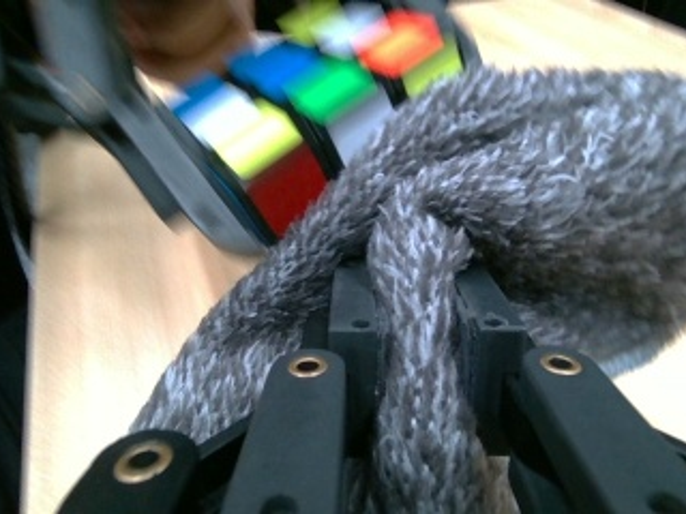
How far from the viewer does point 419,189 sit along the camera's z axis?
8.2cm

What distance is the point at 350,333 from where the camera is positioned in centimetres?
7.1

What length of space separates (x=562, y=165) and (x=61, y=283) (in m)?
0.248

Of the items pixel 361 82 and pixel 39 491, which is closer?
pixel 361 82

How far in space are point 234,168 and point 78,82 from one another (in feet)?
0.118

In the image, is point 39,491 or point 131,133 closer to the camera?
point 131,133

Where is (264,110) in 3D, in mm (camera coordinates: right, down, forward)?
(-16, -31, 98)

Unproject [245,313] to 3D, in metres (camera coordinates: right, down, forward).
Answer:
(-0.019, 0.011, 0.092)

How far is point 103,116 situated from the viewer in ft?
0.314

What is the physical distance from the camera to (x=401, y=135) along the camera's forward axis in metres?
0.082

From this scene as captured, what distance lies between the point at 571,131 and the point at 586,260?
0.022m

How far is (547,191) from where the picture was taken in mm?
74

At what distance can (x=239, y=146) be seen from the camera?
93 mm

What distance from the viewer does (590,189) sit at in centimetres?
7.3

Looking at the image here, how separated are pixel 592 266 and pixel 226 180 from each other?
71mm

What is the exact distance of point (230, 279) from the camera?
0.241m

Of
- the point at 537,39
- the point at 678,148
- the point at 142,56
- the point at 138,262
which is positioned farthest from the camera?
the point at 537,39
